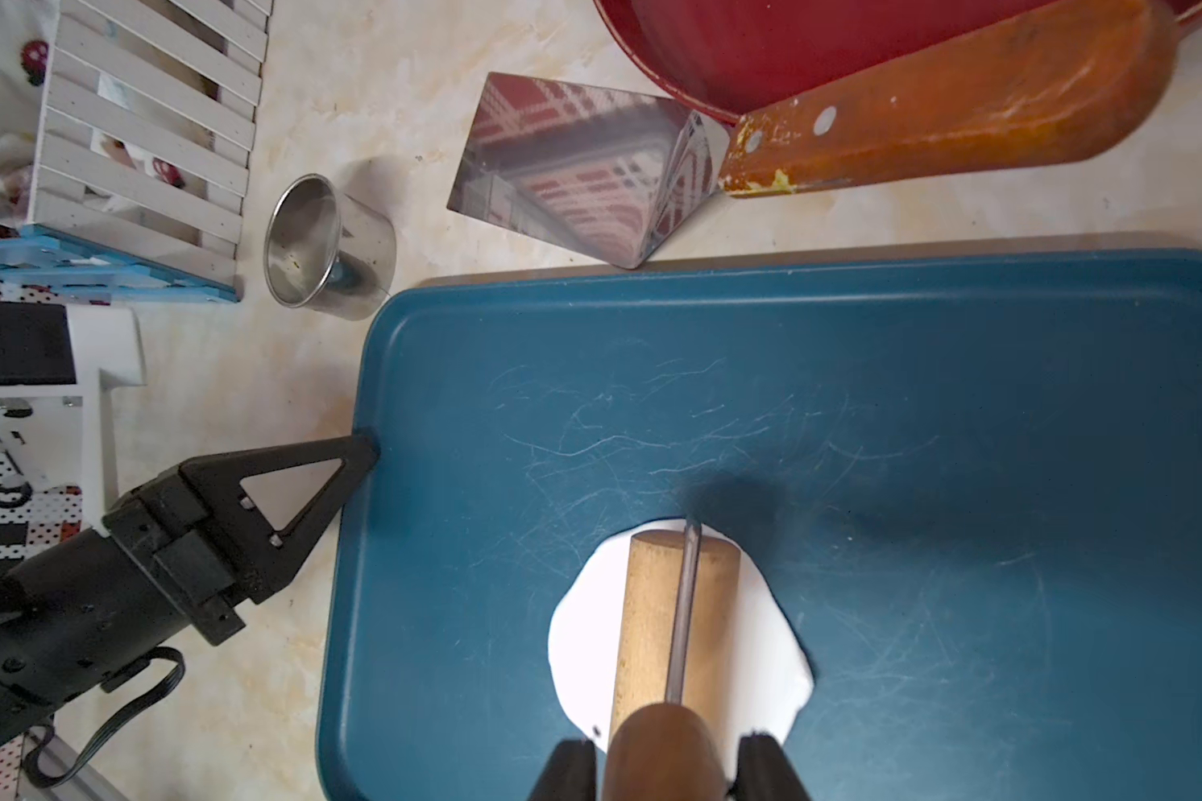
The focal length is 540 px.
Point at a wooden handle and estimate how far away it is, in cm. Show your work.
Position in the image: (963, 98)
Opposite edges: (749, 195), (1175, 42)
Apparent size = sqrt((1175 - 749)**2 + (195 - 42)**2) = 453 px
True size ~ 10.1 cm
Depth = focal length * true size / apparent size = 540 * 10.1 / 453 = 12.0 cm
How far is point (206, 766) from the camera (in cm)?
37.6
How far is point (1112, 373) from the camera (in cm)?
16.1
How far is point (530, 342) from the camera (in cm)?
26.3
